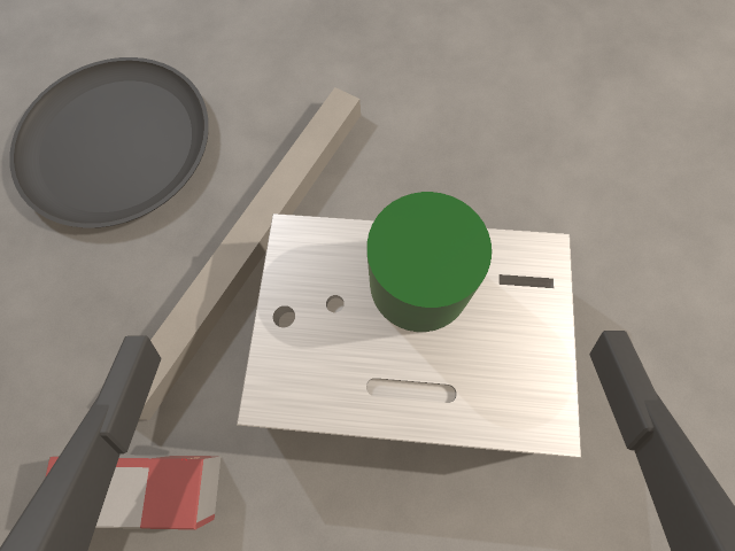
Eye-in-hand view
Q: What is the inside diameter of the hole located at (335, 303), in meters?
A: 0.009m
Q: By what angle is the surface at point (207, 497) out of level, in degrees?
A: 90 deg
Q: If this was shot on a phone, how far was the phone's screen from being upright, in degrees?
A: 71 deg
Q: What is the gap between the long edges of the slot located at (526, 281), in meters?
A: 0.005m
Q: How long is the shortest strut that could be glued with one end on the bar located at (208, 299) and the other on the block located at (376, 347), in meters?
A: 0.013m
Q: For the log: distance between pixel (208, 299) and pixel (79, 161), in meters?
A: 0.146m
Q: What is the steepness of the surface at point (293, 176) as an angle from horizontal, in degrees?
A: 0 deg
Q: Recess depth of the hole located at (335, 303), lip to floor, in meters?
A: 0.005m
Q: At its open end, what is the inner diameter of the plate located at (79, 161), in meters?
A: 0.127m
